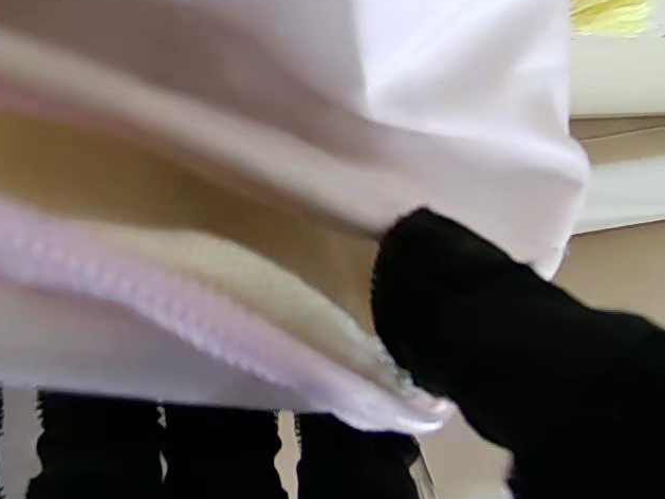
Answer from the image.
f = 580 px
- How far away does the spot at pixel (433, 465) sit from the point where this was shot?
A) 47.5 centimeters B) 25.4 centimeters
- A) 47.5 centimeters
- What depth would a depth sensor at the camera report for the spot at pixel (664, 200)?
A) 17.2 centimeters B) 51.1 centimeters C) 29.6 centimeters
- B) 51.1 centimeters
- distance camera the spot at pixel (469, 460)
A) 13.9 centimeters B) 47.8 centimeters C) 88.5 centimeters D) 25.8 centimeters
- B) 47.8 centimeters
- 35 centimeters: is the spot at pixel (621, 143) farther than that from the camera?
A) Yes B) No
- A) Yes
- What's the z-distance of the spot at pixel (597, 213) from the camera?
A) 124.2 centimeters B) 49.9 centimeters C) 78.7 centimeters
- B) 49.9 centimeters
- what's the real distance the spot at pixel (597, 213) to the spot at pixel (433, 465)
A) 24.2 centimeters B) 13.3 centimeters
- A) 24.2 centimeters
